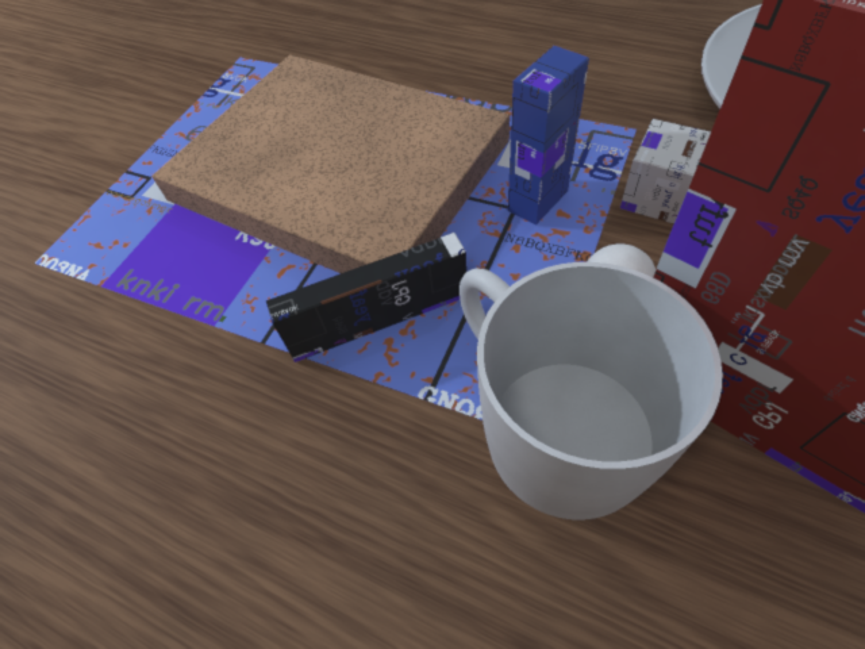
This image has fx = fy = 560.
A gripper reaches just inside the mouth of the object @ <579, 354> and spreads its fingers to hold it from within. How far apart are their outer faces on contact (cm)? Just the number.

8.5

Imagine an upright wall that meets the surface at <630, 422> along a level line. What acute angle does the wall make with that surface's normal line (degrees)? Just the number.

0

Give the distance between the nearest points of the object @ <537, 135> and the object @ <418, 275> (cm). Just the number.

6.4

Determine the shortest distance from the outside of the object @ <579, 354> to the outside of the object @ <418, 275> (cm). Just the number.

2.5

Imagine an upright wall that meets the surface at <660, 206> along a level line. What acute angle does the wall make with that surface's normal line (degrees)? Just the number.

90

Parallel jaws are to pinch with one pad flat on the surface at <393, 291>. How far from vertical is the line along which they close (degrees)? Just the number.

90

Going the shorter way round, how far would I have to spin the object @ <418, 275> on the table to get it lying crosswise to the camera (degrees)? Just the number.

22

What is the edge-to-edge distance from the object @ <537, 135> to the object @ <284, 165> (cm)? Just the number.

2.9

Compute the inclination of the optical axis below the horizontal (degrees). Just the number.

56

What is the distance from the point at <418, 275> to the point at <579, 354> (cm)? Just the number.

9.5

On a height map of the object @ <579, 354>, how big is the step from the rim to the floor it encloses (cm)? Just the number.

7.8

